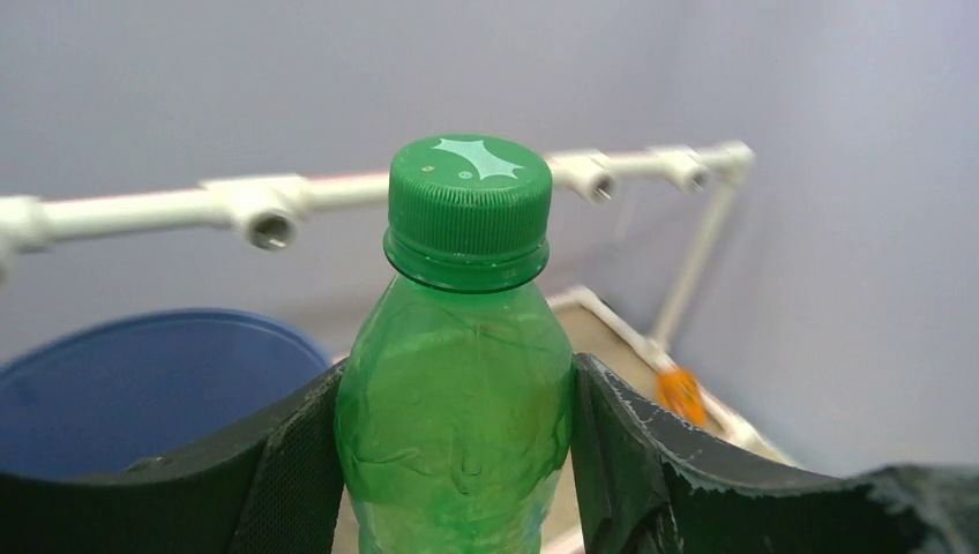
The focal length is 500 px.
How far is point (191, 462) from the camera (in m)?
0.071
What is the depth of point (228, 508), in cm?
6.4
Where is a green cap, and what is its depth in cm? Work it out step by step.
Location: (470, 181)
Edge pixels: (389, 210), (547, 216)
Size in the image = sqrt((547 - 389)^2 + (216 - 210)^2) = 158 px
Physical size: about 3.0 cm
Distance from the camera = focal length * physical size / size in the image = 500 * 3.0 / 158 = 9.5 cm
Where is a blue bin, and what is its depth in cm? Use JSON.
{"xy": [124, 391], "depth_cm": 39.7}
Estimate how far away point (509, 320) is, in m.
0.100
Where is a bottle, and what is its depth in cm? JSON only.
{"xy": [457, 386], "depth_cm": 9.9}
